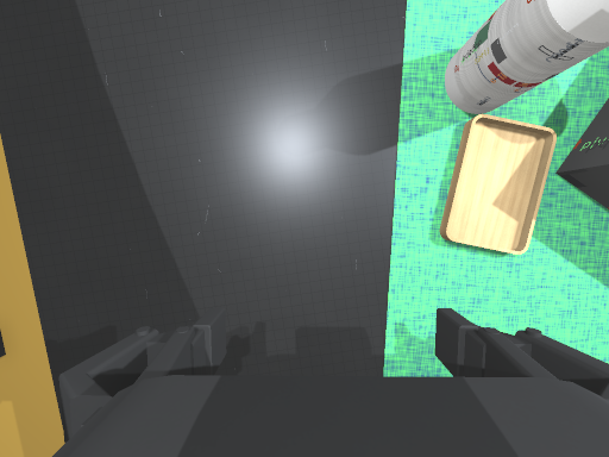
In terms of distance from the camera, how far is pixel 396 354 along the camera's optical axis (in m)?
0.235

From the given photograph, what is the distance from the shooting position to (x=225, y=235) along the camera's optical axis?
23.0 centimetres

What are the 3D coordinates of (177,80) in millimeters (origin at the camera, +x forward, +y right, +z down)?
(222, -112, -131)

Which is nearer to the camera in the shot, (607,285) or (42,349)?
(607,285)

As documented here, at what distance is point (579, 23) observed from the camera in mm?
124

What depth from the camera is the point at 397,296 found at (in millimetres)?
232

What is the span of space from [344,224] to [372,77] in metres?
0.131

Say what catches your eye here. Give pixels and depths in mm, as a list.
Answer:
- tray (497, 183): 223 mm
- bottle (523, 50): 150 mm

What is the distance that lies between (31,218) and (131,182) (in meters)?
0.098

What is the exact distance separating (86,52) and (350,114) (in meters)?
0.238

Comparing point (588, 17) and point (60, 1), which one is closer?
point (588, 17)

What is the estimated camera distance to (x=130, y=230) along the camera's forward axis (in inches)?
9.05

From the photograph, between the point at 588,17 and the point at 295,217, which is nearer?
the point at 588,17

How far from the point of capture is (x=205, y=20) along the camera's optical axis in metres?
0.219

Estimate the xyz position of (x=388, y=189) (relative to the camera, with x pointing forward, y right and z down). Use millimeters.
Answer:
(227, 76, -35)

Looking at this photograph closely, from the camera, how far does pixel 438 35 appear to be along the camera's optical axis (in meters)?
0.219

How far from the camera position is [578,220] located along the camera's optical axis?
227 mm

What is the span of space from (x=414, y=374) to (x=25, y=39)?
18.12 inches
